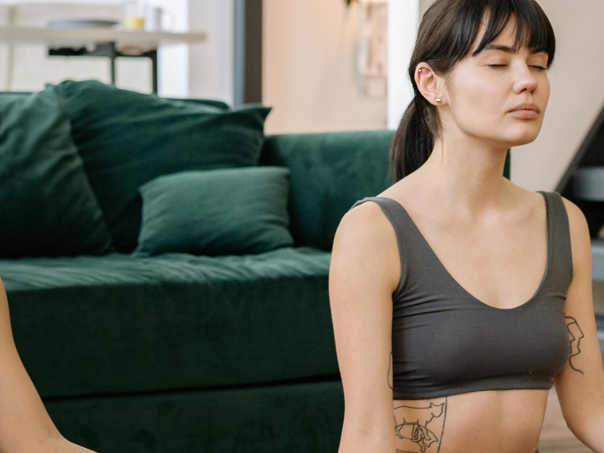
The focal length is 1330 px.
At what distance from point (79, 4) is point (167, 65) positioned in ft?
1.91

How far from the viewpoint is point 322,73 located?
7.23 meters

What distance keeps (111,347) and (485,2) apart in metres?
1.03

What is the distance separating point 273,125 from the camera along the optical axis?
6.89 metres

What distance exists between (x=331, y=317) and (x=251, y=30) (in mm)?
4296

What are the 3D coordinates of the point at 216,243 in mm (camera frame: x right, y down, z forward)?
(-194, 38, 2994)

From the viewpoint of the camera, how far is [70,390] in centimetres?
241

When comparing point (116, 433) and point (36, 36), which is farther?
point (36, 36)

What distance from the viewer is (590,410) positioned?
6.36ft

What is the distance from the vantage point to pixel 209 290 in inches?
101

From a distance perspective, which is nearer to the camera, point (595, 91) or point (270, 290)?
point (270, 290)

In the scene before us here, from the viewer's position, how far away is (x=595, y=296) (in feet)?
16.2

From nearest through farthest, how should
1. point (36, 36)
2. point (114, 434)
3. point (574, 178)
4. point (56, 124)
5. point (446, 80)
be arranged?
point (446, 80) → point (114, 434) → point (56, 124) → point (574, 178) → point (36, 36)

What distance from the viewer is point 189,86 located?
6571mm

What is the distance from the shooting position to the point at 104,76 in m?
7.19

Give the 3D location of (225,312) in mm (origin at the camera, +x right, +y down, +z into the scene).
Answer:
(-150, 168, 2578)

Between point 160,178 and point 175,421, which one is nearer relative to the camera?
point 175,421

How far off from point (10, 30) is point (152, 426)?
3.44m

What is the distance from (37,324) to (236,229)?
0.72 m

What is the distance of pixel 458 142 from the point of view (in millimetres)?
1863

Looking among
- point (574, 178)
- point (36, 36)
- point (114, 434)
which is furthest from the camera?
point (36, 36)

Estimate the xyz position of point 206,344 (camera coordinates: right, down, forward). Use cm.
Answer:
(-19, 23, 255)

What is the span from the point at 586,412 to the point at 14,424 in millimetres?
837
